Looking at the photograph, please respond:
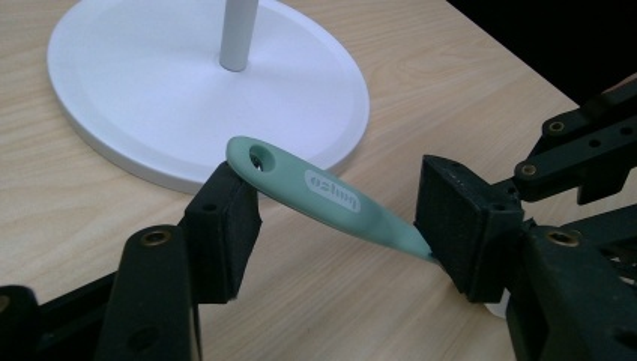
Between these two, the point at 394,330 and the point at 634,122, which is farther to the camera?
the point at 394,330

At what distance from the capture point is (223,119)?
0.199m

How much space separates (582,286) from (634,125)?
4.11 inches

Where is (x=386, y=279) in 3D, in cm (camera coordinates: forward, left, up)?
(18.5, -3.9, -5.6)

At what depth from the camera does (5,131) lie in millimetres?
163

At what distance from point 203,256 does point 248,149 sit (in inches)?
1.19

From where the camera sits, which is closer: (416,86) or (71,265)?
(71,265)

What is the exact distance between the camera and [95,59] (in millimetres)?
192

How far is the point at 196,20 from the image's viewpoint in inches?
9.62

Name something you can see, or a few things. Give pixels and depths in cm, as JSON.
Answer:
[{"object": "mint-green utensil handle", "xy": [323, 196], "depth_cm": 9.3}]

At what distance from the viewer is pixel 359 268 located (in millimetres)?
183

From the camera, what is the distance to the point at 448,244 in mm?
93

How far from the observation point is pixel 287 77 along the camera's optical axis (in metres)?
0.241

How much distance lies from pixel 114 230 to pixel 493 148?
0.974ft

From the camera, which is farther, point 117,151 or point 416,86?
point 416,86

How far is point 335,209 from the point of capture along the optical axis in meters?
0.094

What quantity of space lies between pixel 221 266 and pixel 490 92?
1.206 ft

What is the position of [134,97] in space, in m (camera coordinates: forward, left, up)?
(0.186, 0.106, 0.048)
